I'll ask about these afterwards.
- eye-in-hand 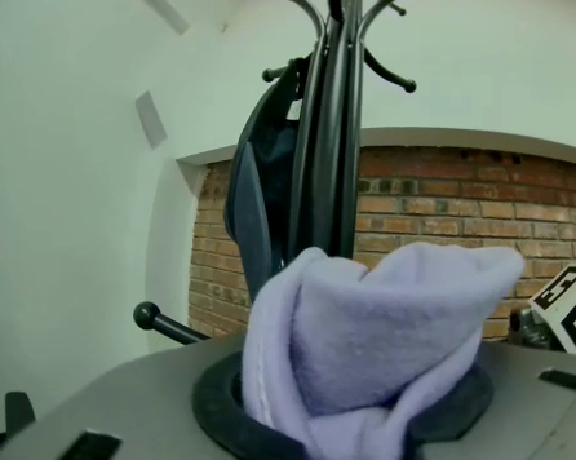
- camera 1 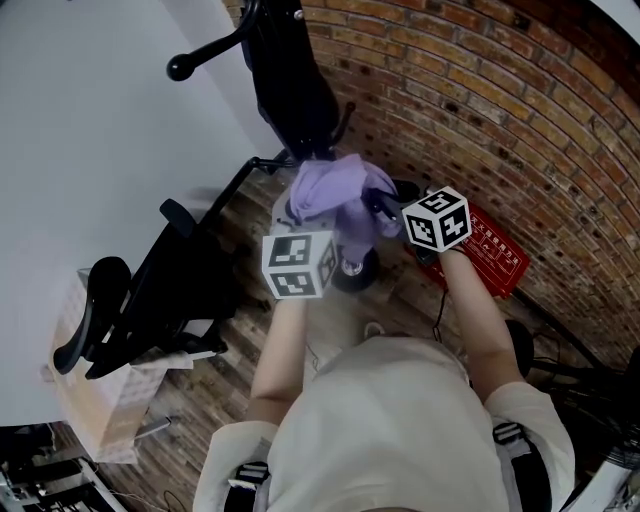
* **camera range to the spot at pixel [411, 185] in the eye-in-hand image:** 19 in
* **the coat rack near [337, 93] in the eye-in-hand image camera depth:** 6 in
